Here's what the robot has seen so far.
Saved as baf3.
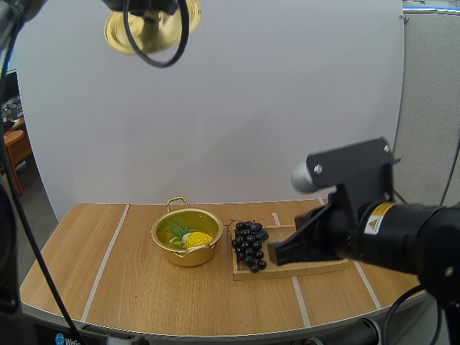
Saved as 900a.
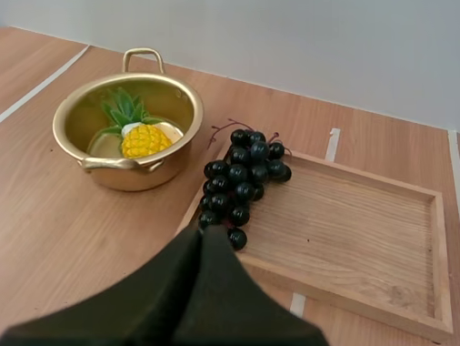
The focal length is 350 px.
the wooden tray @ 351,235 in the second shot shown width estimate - 201 millimetres
